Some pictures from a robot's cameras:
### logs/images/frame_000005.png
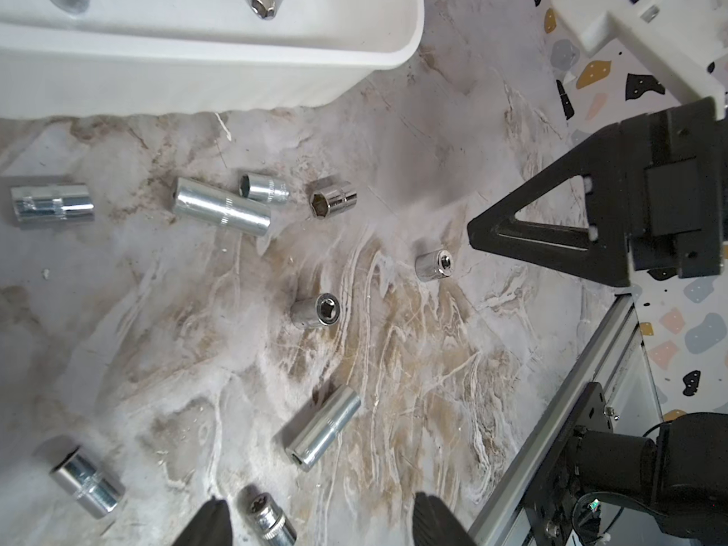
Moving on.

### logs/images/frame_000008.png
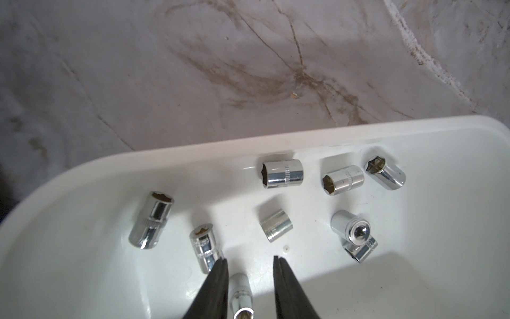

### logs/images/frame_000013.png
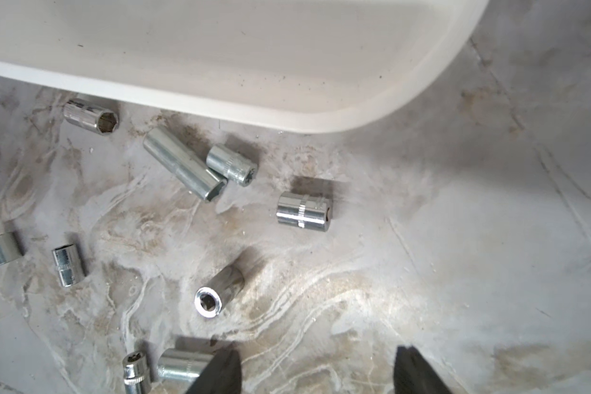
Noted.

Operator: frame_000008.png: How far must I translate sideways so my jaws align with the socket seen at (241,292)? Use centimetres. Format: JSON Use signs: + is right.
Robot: {"right_cm": -0.7}
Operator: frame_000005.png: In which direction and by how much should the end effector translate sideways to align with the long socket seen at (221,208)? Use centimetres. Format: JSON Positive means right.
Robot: {"right_cm": -5.0}
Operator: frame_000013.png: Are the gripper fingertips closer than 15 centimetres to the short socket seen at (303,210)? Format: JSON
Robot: {"estimate": true}
